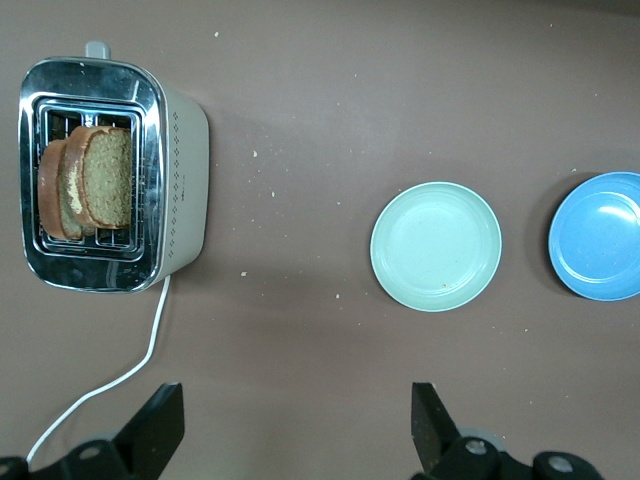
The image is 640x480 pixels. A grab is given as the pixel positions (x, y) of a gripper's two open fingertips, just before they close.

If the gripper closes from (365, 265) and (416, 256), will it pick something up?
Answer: Yes

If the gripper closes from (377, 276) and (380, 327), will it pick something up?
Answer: No

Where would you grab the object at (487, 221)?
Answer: [[363, 229], [417, 243]]

